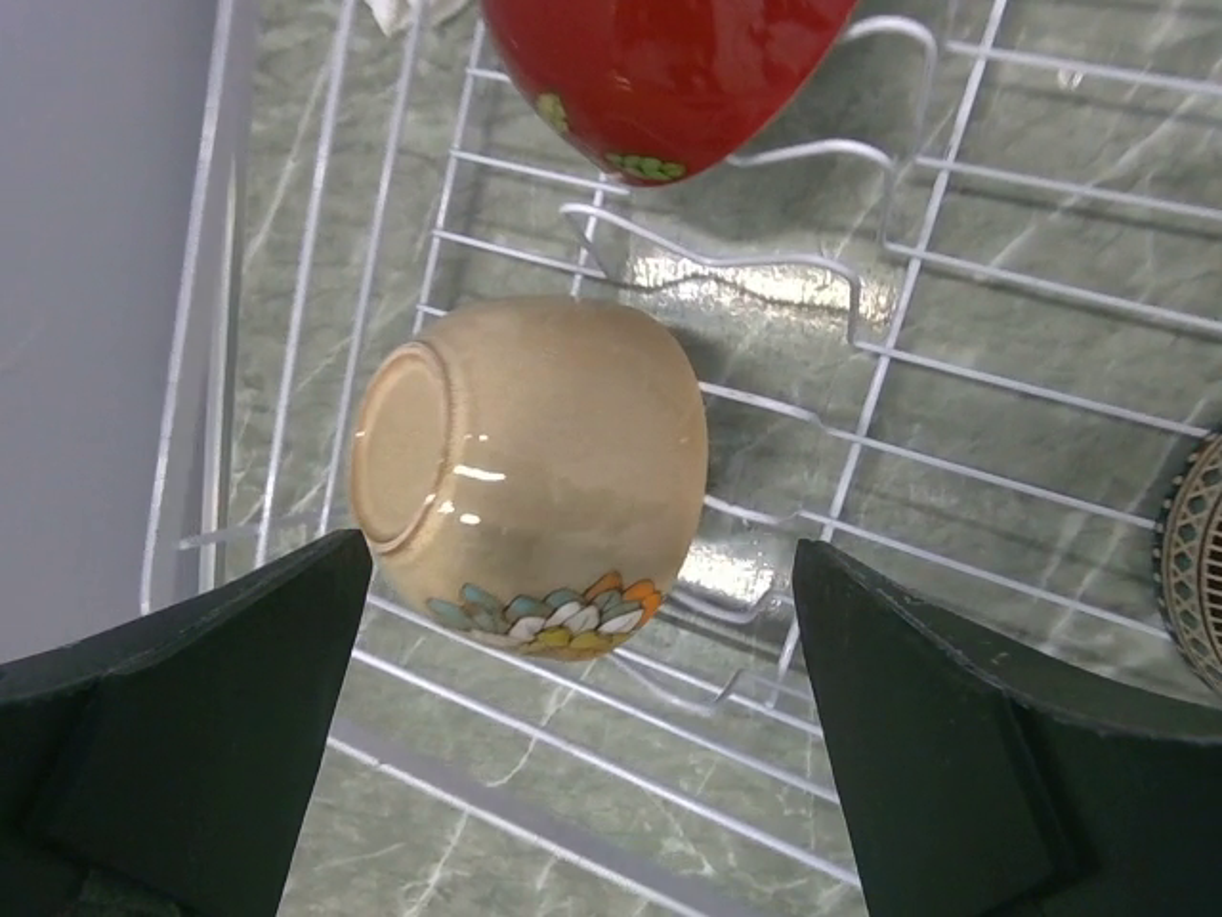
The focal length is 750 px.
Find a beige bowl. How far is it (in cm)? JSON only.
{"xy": [535, 469], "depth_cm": 18.2}
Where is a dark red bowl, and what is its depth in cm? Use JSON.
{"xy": [657, 77], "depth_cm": 17.6}
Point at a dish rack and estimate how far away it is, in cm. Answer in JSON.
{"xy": [917, 249], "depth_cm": 25.0}
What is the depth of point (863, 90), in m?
0.25
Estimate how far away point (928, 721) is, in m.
0.09
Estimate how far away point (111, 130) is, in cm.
32.7
